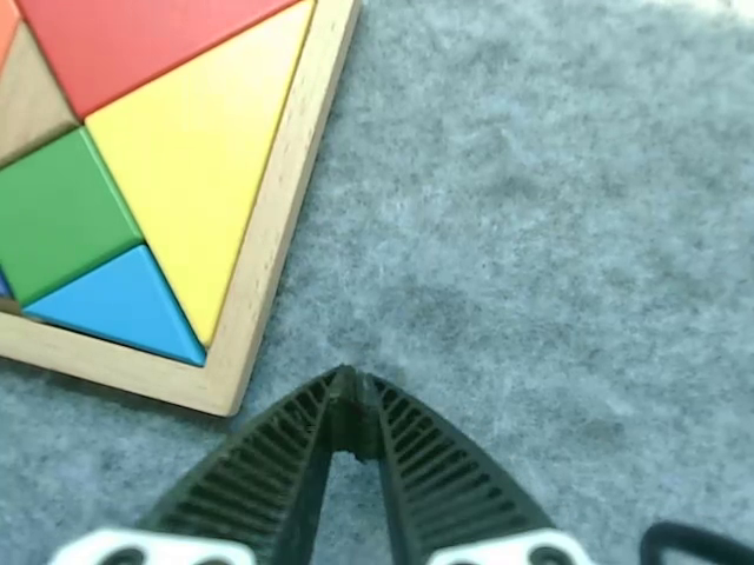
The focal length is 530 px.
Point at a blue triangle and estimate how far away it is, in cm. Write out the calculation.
Location: (121, 303)
Opposite edges: (112, 341), (139, 246)
Size in the image = √((139 − 112)² + (341 − 246)²) = 99 px
True size ≈ 2.3 cm
Depth = focal length × true size / size in the image = 530 × 2.3 / 99 = 12.3 cm
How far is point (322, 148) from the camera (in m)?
0.14
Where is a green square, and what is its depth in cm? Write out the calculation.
Location: (66, 220)
Opposite edges: (22, 159), (83, 273)
Size in the image = √((83 − 22)² + (273 − 159)²) = 129 px
True size ≈ 3.3 cm
Depth = focal length × true size / size in the image = 530 × 3.3 / 129 = 13.6 cm
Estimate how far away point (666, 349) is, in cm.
13.2
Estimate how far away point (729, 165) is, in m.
0.14
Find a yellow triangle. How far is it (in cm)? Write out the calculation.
Location: (184, 144)
Opposite edges: (86, 119), (263, 173)
Size in the image = √((263 − 86)² + (173 − 119)²) = 185 px
True size ≈ 4.6 cm
Depth = focal length × true size / size in the image = 530 × 4.6 / 185 = 13.2 cm
